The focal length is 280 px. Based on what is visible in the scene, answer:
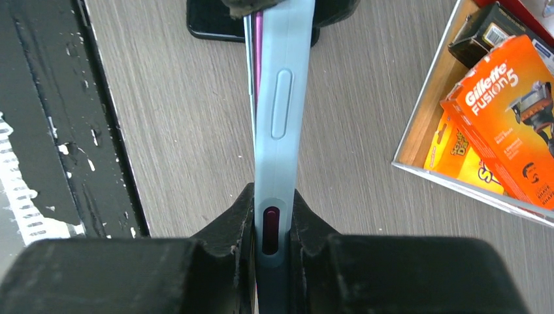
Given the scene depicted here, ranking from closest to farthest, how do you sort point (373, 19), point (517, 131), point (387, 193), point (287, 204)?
1. point (287, 204)
2. point (517, 131)
3. point (373, 19)
4. point (387, 193)

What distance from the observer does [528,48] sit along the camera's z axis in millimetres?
289

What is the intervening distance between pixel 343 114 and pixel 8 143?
0.387 metres

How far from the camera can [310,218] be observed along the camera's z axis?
0.319 ft

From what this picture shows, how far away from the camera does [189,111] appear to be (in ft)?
1.091

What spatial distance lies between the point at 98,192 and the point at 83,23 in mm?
191

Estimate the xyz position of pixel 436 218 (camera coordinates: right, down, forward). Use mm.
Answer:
(218, 83, 387)

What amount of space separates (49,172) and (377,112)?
396 mm

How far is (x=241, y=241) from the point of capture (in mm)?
76

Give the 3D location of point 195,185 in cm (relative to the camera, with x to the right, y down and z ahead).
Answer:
(-10.2, 3.4, 34.4)

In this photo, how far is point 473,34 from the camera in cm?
30.8

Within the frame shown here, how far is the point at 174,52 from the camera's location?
0.322 meters

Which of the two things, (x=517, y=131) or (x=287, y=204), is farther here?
(x=517, y=131)

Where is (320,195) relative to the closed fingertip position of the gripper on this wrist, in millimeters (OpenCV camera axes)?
(57, 31, 215)

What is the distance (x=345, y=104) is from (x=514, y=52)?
6.98 inches

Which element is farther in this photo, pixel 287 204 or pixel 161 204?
pixel 161 204

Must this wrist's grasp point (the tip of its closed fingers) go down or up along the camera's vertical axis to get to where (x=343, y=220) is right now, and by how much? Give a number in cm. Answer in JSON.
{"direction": "down", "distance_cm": 6.5}

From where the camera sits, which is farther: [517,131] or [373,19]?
[373,19]

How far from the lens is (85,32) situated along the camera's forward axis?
312 mm

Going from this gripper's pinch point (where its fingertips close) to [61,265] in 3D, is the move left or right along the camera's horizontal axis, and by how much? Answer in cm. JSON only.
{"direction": "left", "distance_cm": 2.2}

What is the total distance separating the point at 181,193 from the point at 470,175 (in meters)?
0.341

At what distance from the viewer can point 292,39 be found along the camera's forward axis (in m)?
0.066

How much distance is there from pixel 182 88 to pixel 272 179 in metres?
0.285

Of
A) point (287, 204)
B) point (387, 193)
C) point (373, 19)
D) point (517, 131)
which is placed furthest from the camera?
point (387, 193)

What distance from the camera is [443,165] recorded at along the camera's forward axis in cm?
34.7

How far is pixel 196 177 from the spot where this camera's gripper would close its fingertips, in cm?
21.6

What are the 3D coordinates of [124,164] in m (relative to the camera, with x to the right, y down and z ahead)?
(-0.185, 0.008, 0.338)
